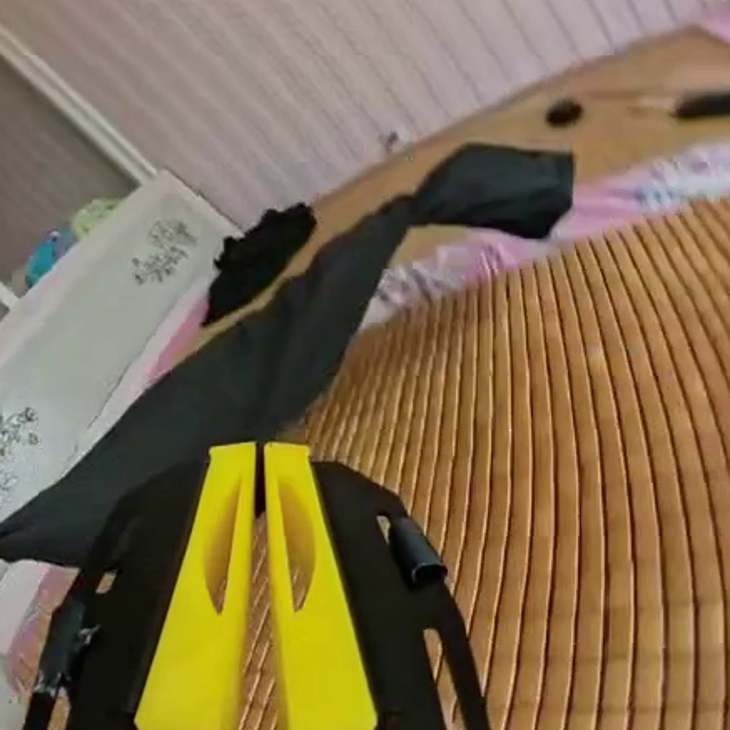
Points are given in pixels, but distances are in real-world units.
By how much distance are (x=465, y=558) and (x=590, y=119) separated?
110.7cm

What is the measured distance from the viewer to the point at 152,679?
2.06 inches

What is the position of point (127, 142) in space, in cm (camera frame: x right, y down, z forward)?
(-86.9, -91.0, 159.0)

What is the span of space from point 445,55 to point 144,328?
1390 mm

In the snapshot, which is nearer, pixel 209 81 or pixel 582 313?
pixel 582 313

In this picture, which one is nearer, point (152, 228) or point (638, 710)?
point (638, 710)

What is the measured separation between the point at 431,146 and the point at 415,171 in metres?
0.187

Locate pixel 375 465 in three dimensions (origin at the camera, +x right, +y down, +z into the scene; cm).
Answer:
(1.5, 12.8, 60.1)

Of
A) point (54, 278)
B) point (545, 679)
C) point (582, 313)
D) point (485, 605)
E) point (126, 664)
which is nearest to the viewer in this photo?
point (126, 664)

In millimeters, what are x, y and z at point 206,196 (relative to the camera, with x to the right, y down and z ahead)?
(-633, -730, 1852)

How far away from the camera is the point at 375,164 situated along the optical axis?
5.677 feet

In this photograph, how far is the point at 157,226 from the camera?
5.593 feet

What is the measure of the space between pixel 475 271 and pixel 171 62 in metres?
1.386

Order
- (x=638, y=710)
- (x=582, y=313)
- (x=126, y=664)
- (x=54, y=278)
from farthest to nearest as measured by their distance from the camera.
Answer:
(x=54, y=278) > (x=582, y=313) > (x=638, y=710) > (x=126, y=664)

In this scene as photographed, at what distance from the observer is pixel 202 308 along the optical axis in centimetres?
169.4

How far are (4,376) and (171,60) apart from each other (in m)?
1.231

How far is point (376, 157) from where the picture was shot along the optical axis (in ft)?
5.592

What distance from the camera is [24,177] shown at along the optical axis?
1.508 metres

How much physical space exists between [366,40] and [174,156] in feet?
2.823

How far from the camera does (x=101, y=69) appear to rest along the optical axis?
4.567 feet

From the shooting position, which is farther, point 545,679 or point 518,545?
point 518,545

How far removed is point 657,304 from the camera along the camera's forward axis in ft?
1.719

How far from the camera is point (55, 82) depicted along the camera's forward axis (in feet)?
4.351
